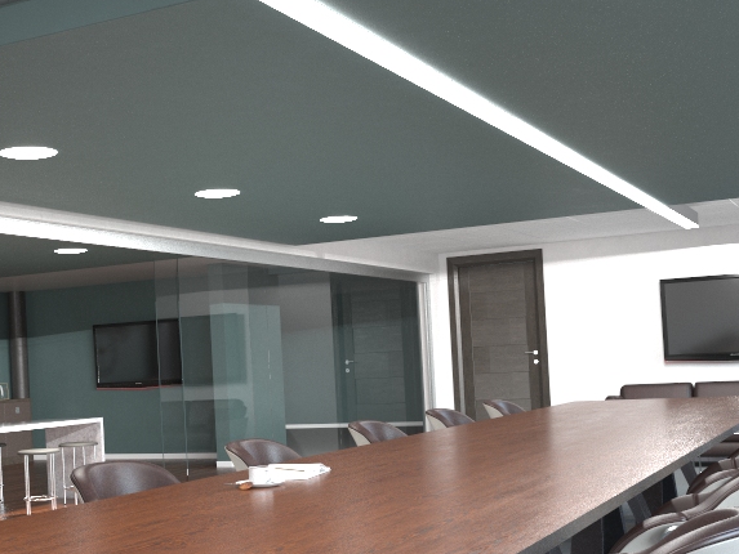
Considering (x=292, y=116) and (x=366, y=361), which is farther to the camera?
(x=366, y=361)

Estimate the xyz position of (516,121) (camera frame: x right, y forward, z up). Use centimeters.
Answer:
(60, 487, 64)

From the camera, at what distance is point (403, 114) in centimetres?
462

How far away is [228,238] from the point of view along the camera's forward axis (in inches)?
330

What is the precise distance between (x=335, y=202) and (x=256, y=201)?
0.53m

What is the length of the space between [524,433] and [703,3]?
7.35ft

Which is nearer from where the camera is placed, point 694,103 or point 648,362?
point 694,103

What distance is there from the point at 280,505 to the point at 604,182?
4365 millimetres

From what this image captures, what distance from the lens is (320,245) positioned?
32.2 feet

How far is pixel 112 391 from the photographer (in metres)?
14.2

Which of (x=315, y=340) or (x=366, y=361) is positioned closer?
(x=315, y=340)

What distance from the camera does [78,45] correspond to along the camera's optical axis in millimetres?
3356

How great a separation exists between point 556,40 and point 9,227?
368cm

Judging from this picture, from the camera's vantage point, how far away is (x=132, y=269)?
12.6 metres

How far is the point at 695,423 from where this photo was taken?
5.28 meters

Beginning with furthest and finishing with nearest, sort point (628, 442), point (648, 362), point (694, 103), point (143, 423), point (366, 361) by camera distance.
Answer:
point (143, 423)
point (648, 362)
point (366, 361)
point (694, 103)
point (628, 442)

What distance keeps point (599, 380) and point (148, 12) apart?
934 centimetres

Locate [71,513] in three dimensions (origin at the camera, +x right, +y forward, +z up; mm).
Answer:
(-760, 2839, -604)

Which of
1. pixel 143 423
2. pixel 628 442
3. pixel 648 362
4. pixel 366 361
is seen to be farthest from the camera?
pixel 143 423

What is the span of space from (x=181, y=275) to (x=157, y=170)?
2.49m

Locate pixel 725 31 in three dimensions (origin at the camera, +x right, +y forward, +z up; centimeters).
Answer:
(110, 376, 76)

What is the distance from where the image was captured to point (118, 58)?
3.52m

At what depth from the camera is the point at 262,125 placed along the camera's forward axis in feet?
15.2
